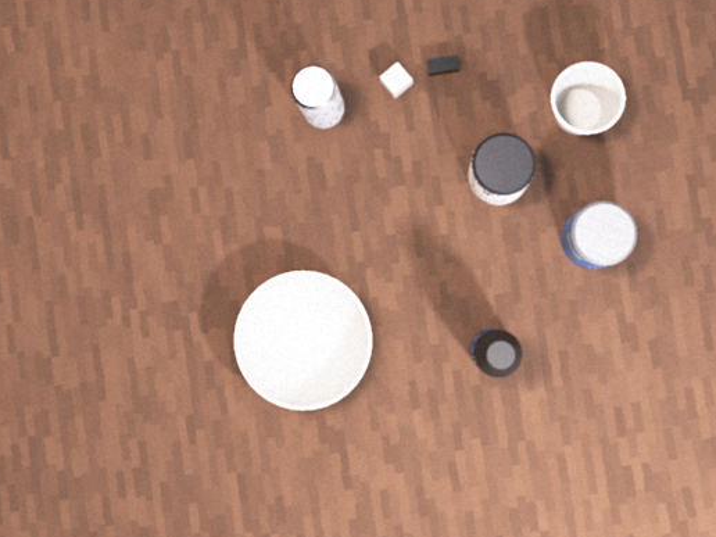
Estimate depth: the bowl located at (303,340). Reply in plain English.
Approximately 1.38 metres.
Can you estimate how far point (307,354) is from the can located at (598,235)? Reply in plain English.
Roughly 0.39 metres in a straight line.
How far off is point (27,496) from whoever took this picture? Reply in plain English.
Its depth is about 1.40 metres.
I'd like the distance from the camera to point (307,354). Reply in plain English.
I'd estimate 1.38 metres.
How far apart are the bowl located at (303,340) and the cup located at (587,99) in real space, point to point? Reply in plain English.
Around 0.47 metres, point to point.
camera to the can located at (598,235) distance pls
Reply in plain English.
About 1.26 metres from the camera.
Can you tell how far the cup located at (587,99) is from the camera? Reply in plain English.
Close to 1.37 metres.
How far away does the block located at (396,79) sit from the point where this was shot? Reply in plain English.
Maybe 1.36 metres.
